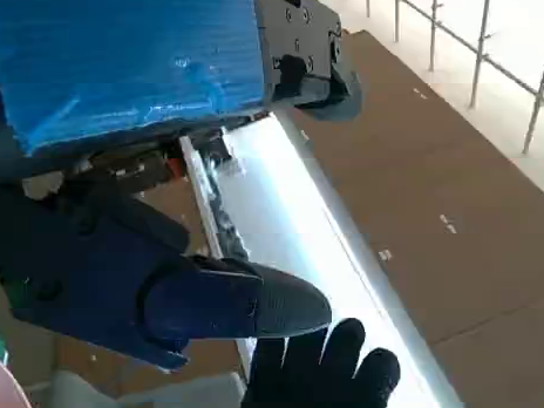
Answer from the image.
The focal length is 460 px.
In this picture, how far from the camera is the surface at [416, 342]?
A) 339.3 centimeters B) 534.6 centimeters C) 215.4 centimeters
C) 215.4 centimeters
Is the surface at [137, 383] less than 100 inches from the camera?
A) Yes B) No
A) Yes
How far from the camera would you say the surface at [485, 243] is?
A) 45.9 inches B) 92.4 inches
B) 92.4 inches
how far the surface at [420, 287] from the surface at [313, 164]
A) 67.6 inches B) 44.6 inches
B) 44.6 inches
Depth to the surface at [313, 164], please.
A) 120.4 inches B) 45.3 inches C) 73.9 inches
A) 120.4 inches
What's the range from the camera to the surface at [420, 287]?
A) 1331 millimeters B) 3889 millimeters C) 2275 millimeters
C) 2275 millimeters
